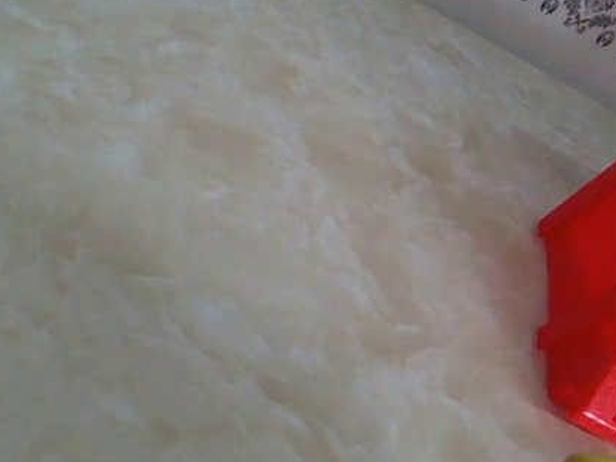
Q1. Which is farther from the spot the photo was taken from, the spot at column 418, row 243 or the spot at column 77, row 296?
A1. the spot at column 418, row 243

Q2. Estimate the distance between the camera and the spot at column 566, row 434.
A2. roughly 30.2 centimeters

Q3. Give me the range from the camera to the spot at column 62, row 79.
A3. roughly 29.0 centimeters

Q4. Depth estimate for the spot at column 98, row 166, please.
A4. roughly 26.9 centimeters

